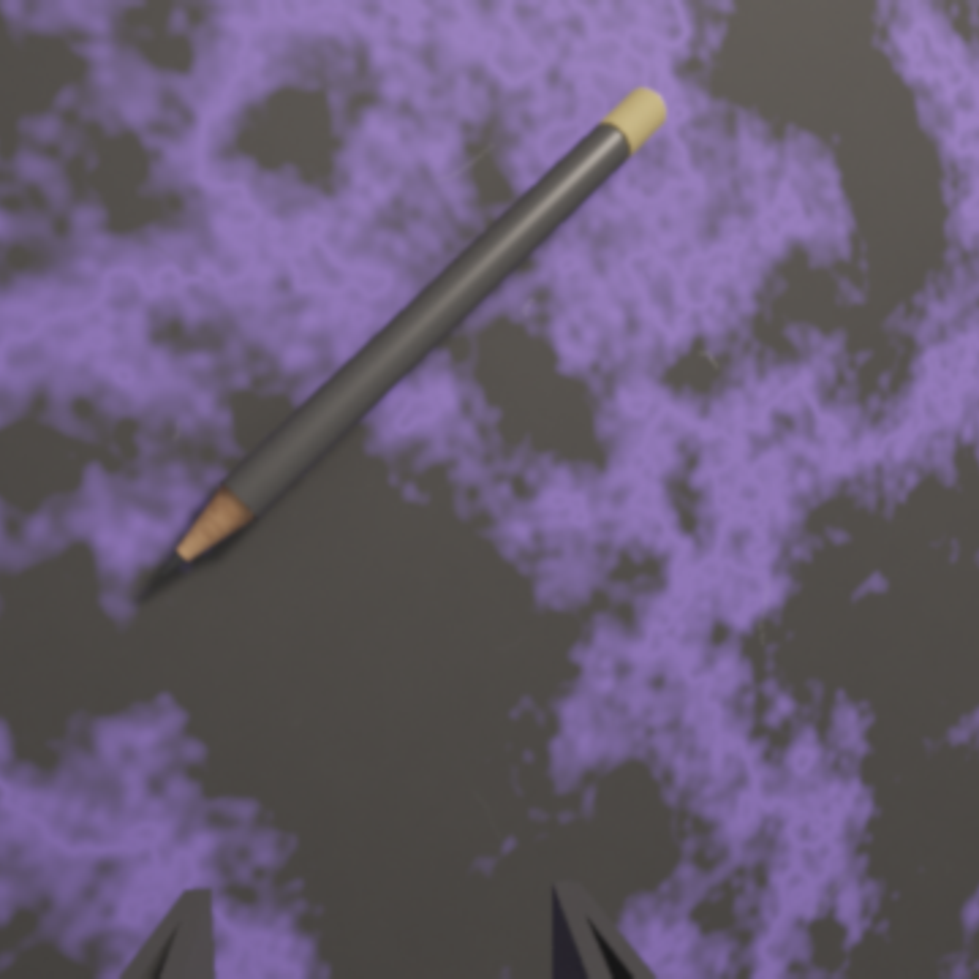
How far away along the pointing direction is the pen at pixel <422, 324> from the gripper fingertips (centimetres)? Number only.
6.9
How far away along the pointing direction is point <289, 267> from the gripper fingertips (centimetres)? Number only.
7.1
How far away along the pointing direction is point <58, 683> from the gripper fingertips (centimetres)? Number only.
5.2
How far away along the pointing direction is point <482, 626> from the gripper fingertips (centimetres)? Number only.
7.9
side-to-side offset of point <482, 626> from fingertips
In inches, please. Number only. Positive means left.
-0.8
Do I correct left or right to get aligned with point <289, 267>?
left
